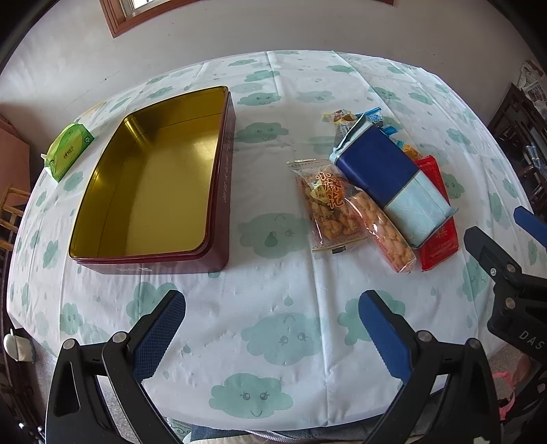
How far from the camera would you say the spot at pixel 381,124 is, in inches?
8.9 in.
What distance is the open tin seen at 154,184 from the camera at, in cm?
22.7 cm.
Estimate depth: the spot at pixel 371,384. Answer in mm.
127 mm.
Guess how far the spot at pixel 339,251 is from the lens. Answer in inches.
6.8 in.
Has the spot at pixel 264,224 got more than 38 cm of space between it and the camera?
No.
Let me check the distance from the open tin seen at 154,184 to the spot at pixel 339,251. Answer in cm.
22.4 cm.
